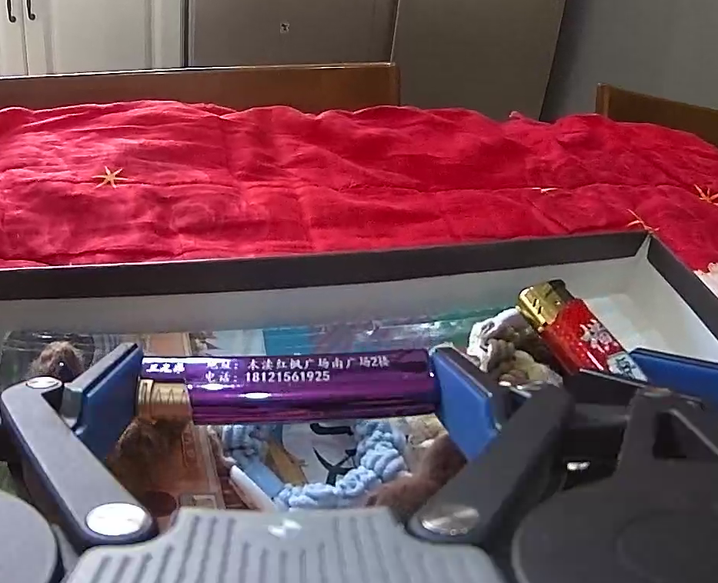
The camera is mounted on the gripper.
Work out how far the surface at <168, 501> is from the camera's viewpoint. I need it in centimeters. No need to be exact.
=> 17 cm.
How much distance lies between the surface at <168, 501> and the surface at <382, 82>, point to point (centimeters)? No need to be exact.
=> 42 cm.
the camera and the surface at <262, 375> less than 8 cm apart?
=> No.
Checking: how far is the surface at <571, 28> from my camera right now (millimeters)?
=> 1336 mm.
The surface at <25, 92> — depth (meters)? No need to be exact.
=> 0.44 m.
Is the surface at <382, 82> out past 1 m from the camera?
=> No.
